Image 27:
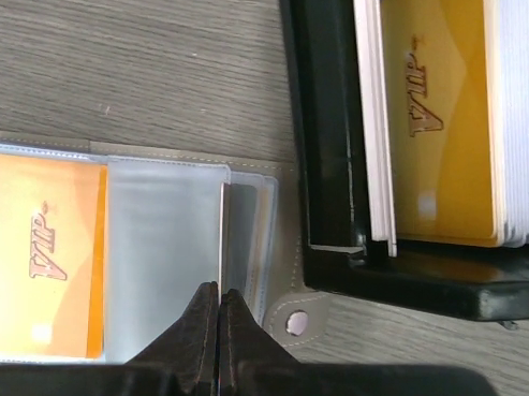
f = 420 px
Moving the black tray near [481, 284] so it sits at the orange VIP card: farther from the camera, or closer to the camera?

farther

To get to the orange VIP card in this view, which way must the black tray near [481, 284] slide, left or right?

left

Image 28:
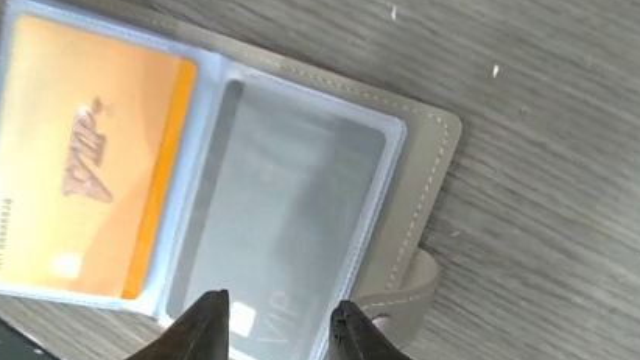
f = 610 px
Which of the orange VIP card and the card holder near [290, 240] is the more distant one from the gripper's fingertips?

the orange VIP card

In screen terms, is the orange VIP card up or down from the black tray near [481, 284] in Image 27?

up

